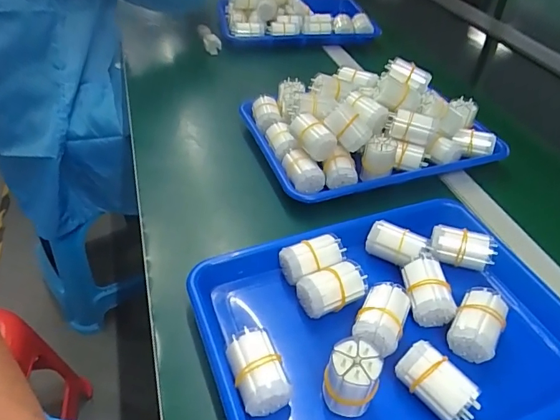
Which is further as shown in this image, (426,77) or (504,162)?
(504,162)

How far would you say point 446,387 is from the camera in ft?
1.117

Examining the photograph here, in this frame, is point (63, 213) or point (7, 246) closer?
point (63, 213)

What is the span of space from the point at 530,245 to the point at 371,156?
0.753 feet

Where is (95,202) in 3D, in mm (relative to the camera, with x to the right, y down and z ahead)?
(-434, -18, 1032)

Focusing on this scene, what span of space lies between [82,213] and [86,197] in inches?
1.66

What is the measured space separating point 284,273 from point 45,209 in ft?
2.476

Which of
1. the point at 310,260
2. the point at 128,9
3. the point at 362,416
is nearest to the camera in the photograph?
the point at 362,416

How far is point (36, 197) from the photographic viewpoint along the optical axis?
97.6cm

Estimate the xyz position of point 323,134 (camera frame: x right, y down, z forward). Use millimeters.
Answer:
(53, -92, 540)

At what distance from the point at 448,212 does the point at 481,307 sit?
153 mm

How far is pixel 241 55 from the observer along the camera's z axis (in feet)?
2.930

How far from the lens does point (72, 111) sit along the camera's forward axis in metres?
0.885

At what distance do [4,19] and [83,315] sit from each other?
771 millimetres

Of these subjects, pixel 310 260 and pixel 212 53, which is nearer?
pixel 310 260

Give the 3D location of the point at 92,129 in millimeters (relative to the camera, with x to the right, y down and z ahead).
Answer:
(-378, -163, 889)

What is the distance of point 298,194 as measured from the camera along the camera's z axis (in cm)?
52.7

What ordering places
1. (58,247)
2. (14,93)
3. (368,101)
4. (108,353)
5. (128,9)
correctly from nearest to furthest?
(368,101) → (14,93) → (128,9) → (58,247) → (108,353)

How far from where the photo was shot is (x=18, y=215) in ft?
5.290

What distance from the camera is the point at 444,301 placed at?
401mm

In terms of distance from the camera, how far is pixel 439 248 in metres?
0.474

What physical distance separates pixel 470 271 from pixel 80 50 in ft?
2.603

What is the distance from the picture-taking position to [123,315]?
1208 mm
